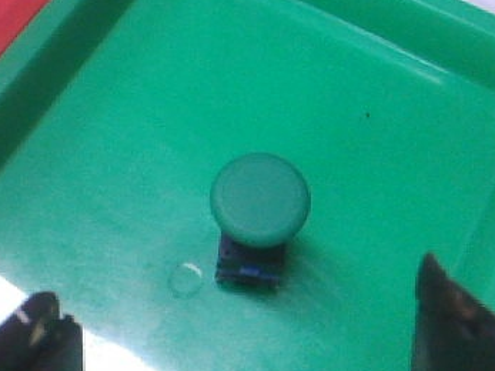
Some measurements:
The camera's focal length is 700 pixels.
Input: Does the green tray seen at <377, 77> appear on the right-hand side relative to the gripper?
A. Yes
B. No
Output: A
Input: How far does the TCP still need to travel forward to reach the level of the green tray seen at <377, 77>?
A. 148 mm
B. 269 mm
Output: B
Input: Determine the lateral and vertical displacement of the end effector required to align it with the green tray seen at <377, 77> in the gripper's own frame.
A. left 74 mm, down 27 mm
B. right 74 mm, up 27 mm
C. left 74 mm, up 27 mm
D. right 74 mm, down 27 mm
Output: D
